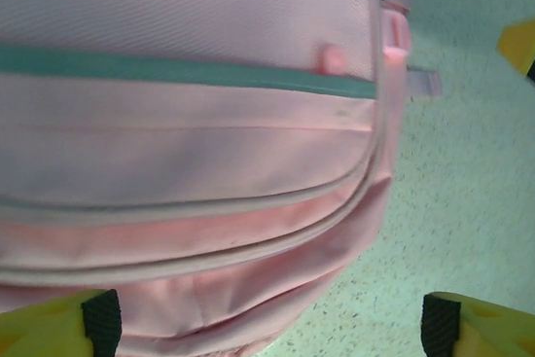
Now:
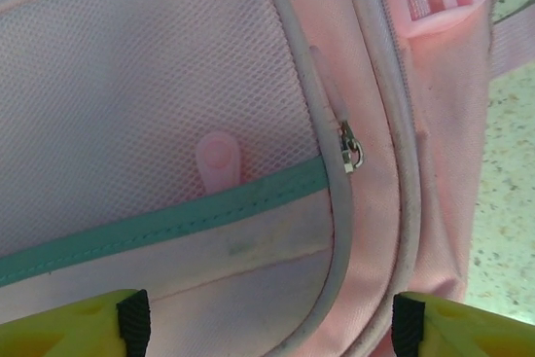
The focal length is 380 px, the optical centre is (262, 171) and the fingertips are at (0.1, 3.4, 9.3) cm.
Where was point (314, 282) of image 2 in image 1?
[361, 147]
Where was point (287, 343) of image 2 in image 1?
[333, 184]
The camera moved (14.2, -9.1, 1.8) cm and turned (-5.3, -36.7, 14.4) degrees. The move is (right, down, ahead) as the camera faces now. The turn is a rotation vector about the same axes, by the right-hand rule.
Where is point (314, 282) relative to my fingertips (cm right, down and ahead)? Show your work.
Match in image 1: (361, 147)
Lens distortion: small
With the camera's turn undone = (361, 147) rotated by (5.3, 36.7, -14.4) degrees = (714, 7)
Shift in x = 714 - 314 = 400 px
Pixels from centre = 714 - 262 = 452 px
Depth = (focal length × move right - pixels from centre × move ahead) / shift = (380 × 14.2 - 452 × 1.8) / 400 = (5396 - 813.6) / 400 = 4582.4 / 400 = 11.5 cm
Right of the camera = (x - centre x) × depth / focal length = (314 - 262) × 11.5 / 380 = 1.6 cm
Down from the camera = (y - centre y) × depth / focal length = (282 - 171) × 11.5 / 380 = 3.4 cm
From the fingertips = (right, down, depth) - fingertips = (1.6, 3.4, 11.5) - (0.1, 3.4, 9.3) = (1.5, 0.0, 2.2) cm
If I closed now, would that point be between the fingertips? no
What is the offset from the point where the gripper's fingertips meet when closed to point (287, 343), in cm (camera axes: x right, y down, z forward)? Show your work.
Match in image 1: (333, 184)
Lens distortion: small
With the camera's turn undone = (333, 184) rotated by (5.3, 36.7, -14.4) degrees = (667, 78)
Shift in x = 667 - 287 = 380 px
Pixels from centre = 667 - 262 = 405 px
Depth = (focal length × move right - pixels from centre × move ahead) / shift = (380 × 14.2 - 405 × 1.8) / 380 = (5396 - 729) / 380 = 4667 / 380 = 12.3 cm
Right of the camera = (x - centre x) × depth / focal length = (287 - 262) × 12.3 / 380 = 0.8 cm
Down from the camera = (y - centre y) × depth / focal length = (343 - 171) × 12.3 / 380 = 5.6 cm
From the fingertips = (right, down, depth) - fingertips = (0.8, 5.6, 12.3) - (0.1, 3.4, 9.3) = (0.7, 2.2, 3.0) cm
If I closed now, would that point be between the fingertips? no
